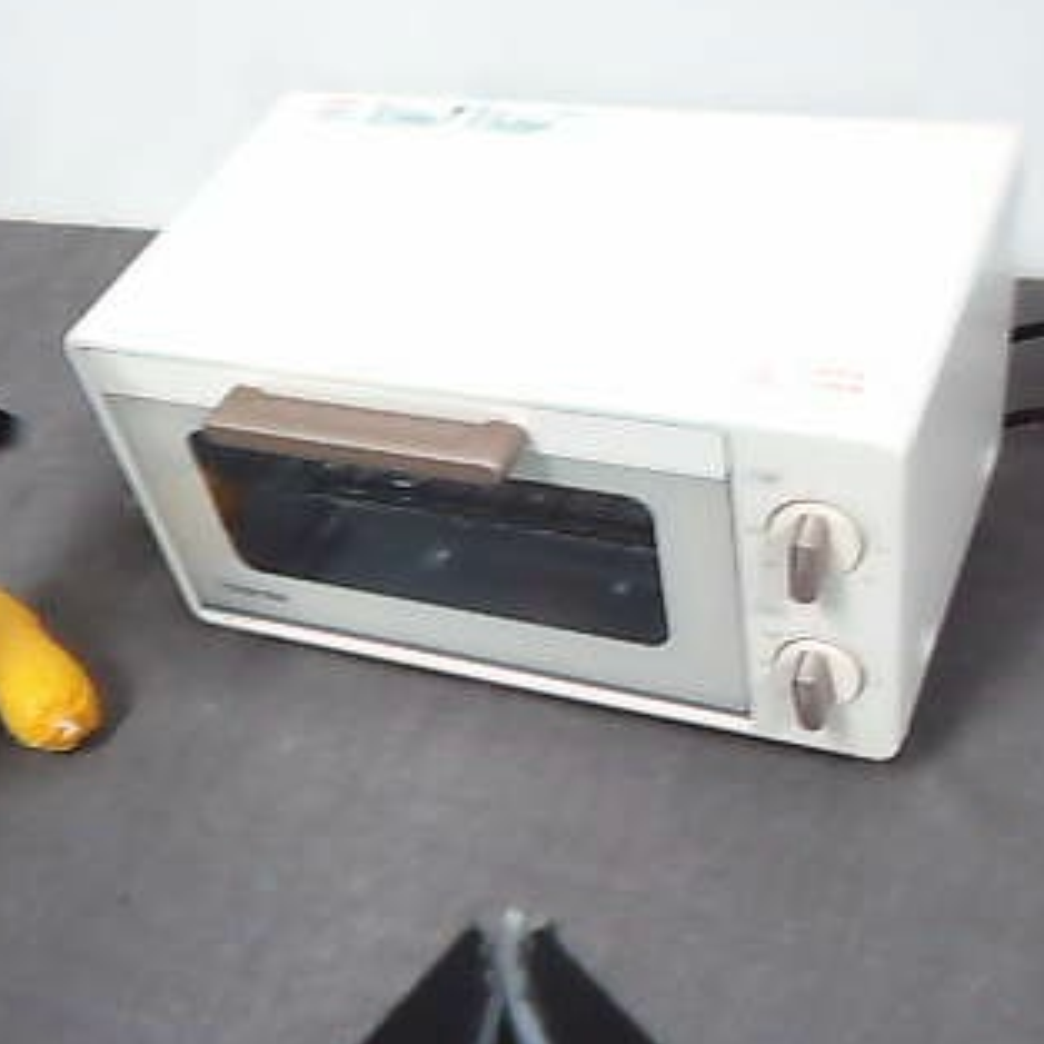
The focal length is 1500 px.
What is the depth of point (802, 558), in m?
0.553
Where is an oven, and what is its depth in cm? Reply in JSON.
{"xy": [558, 378], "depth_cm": 56.2}
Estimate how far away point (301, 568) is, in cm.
70.1
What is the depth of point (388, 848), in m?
0.683
